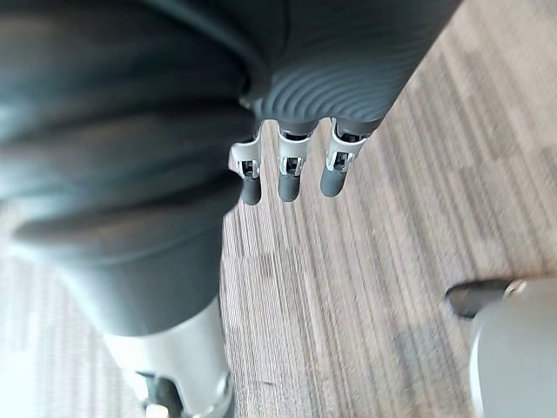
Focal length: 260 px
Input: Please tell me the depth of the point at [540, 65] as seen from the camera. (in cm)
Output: 48.8 cm
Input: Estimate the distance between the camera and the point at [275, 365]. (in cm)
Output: 56.7 cm
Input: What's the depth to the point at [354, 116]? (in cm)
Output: 9.2 cm
